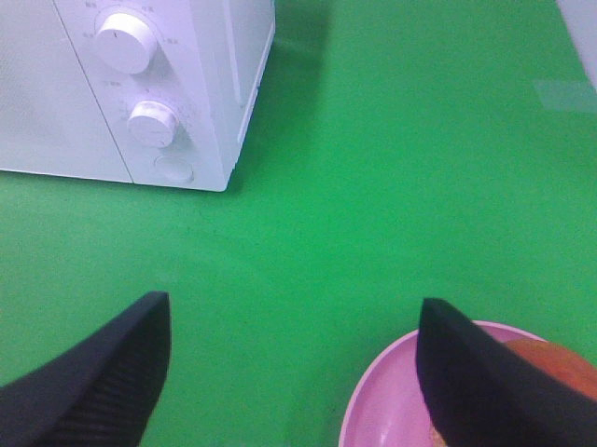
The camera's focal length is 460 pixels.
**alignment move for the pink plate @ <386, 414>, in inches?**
right: 2.5, down: 7.0

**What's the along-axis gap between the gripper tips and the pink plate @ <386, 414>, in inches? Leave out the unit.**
5.9

